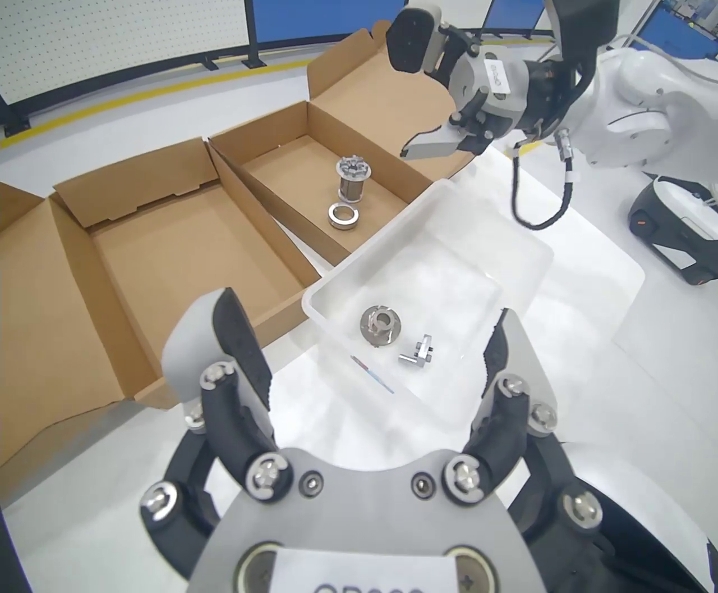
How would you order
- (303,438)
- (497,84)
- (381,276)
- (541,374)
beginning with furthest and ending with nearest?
(381,276) > (303,438) > (497,84) > (541,374)

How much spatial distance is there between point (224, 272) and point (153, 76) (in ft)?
5.43

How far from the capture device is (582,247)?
1.606ft

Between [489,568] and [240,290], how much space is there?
369 mm

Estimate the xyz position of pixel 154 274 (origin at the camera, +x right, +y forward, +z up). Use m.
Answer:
(-0.269, 0.354, 0.033)

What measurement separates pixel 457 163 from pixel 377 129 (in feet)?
0.51

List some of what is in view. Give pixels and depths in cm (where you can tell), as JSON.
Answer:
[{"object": "small metal bracket", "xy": [417, 355], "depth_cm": 35.1}, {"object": "flanged metal hub", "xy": [382, 327], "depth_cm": 35.1}, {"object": "metal ring", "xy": [342, 217]}, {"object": "splined cylinder", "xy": [351, 179], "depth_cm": 42.8}]

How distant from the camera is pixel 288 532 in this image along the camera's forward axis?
0.173 feet

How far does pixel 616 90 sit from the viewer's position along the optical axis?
21.0cm

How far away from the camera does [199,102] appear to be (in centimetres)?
121.1

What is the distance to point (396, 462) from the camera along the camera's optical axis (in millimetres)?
300

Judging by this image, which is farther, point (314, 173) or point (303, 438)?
point (314, 173)

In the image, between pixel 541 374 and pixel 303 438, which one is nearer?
pixel 541 374

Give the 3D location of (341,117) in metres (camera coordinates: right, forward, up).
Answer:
(-0.020, 0.483, 0.332)

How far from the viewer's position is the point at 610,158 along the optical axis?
253 millimetres

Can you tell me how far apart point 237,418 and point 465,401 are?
0.34 m

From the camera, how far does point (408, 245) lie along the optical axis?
17.42 inches

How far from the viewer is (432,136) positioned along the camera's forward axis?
231mm
